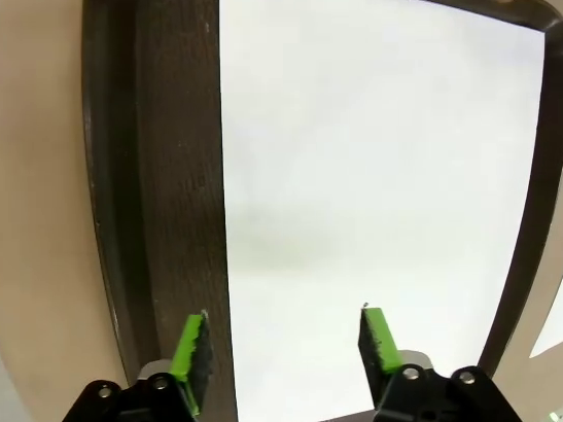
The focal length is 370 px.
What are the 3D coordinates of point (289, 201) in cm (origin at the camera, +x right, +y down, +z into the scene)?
(0.4, -0.5, 19.5)

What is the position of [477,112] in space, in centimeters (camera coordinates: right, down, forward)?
(12.1, -6.1, 20.3)

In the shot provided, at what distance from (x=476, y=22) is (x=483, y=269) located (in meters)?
0.174

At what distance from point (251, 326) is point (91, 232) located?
0.109 metres

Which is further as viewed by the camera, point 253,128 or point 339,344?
point 339,344

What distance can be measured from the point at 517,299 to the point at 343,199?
17.9 centimetres

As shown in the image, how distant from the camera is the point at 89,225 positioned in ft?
0.572

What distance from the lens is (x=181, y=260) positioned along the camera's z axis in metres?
0.192

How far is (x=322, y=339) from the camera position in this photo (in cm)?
23.5

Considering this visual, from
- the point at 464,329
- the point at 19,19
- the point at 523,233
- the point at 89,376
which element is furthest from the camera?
the point at 464,329

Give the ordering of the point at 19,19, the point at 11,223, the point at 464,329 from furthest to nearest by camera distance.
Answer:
the point at 464,329
the point at 11,223
the point at 19,19

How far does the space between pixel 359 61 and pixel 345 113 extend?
0.094ft

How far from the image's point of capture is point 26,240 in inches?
6.58

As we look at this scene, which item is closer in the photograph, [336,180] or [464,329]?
[336,180]

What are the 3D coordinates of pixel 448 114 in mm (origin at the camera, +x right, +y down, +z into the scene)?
(98, -57, 199)

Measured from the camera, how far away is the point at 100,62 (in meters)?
0.139

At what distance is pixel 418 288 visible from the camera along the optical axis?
0.787 ft

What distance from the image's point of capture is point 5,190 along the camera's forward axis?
156 millimetres

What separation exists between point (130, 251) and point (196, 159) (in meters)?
0.058

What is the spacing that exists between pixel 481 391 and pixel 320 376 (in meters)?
0.180

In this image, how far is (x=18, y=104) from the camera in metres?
0.144

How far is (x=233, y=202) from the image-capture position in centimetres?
18.8

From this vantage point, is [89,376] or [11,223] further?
[89,376]
